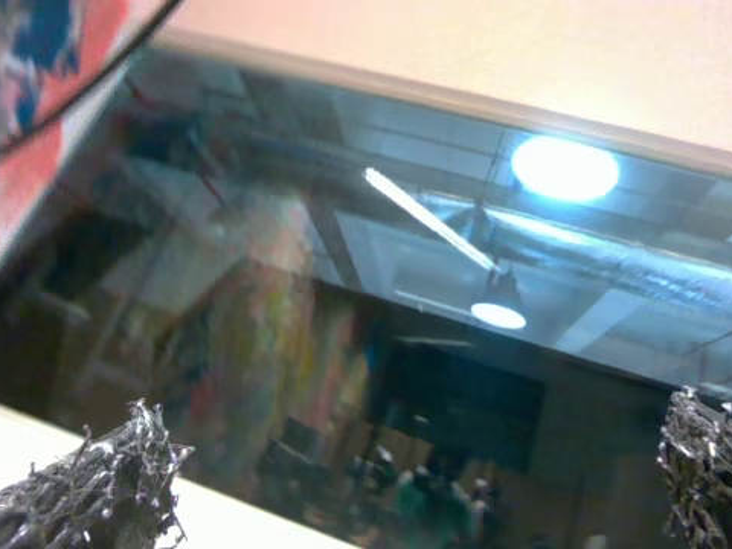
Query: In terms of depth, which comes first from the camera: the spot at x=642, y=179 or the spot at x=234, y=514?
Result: spot at x=234, y=514
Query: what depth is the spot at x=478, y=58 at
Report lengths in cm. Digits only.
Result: 103.7
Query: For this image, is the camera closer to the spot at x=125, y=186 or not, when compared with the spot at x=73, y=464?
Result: no
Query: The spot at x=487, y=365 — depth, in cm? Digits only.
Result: 113.6
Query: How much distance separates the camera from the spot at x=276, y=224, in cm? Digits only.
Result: 123.5
